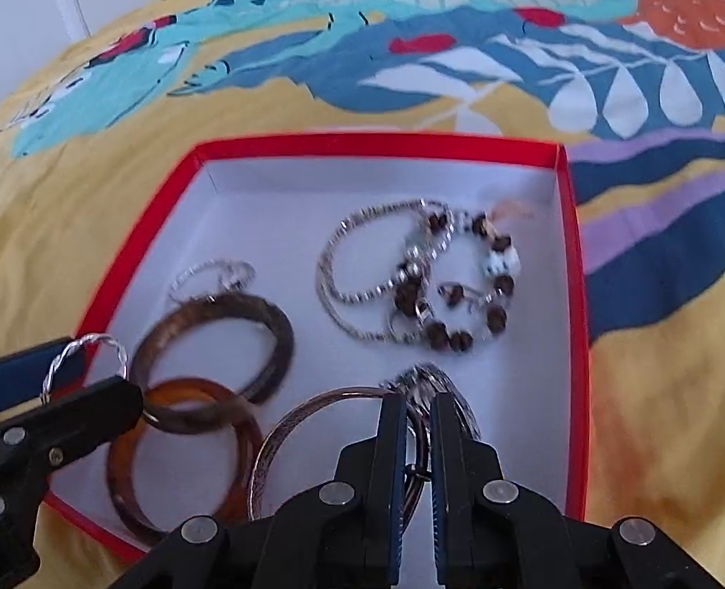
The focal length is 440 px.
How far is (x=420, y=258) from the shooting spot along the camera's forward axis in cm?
19.8

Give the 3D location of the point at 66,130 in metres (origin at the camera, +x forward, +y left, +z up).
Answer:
(0.421, 0.365, 0.194)

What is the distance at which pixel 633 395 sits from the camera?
138 mm

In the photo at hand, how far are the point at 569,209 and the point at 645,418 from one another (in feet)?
0.290

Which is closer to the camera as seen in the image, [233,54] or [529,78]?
[529,78]

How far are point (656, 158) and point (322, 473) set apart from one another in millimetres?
240

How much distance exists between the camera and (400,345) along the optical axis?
0.585 ft

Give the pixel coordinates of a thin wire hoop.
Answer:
(315, 414)

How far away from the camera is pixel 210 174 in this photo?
0.249 meters

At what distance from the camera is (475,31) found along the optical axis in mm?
354

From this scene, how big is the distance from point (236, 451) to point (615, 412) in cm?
14.4

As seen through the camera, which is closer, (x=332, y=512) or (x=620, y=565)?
(x=620, y=565)

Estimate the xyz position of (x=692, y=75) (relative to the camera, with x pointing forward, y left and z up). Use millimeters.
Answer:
(255, -265, 184)

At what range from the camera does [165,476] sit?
0.159 meters

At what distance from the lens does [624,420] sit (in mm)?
134

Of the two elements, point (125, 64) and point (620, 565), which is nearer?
point (620, 565)

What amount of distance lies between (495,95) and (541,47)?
0.110 metres

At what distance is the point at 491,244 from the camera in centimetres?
19.5
